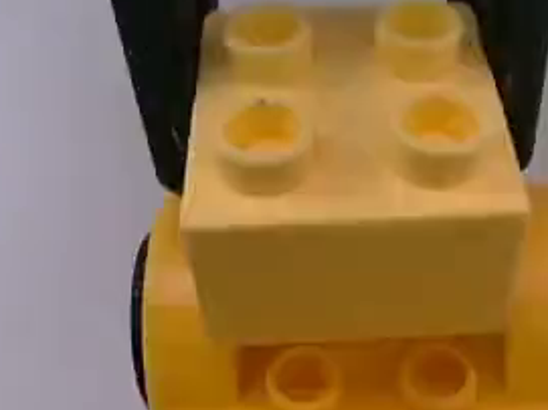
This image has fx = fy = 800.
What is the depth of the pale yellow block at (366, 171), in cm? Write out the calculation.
Physical size ~ 3.2 cm
Edge pixels: (187, 179), (516, 165)
Size in pixels = sqrt((516 - 187)**2 + (179 - 165)**2) = 329 px
Distance from the camera = focal length * physical size / size in pixels = 800 * 3.2 / 329 = 7.8 cm
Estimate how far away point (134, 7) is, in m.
0.081
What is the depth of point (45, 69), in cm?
17.8
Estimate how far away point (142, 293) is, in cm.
9.6
